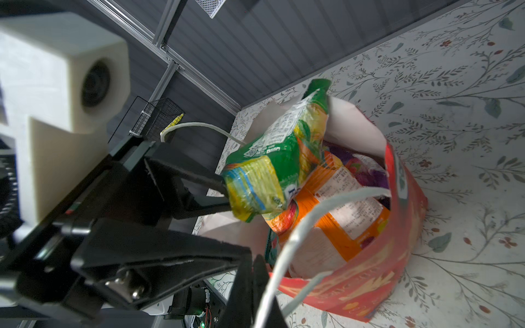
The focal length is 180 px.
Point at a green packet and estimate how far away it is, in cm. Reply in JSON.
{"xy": [267, 170], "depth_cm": 12.2}
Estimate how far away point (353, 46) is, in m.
0.548
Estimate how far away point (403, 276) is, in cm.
27.9
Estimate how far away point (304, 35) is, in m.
0.568
